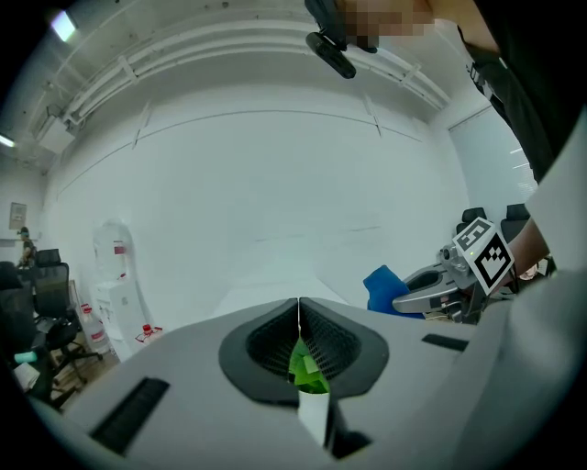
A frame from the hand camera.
nearest pick (the point at (410, 205), the point at (181, 162)):
the point at (181, 162)
spatial distance the point at (231, 243) to the point at (277, 132):
954 millimetres
the point at (231, 243) camera depth:
921 millimetres
the point at (221, 187) observed depth:
915 millimetres
the point at (284, 178) depth value:
987 millimetres
camera depth of the point at (354, 217):
1067 millimetres
the point at (221, 187)–the point at (181, 162) distance:
462 millimetres
depth at the point at (277, 132):
983 millimetres
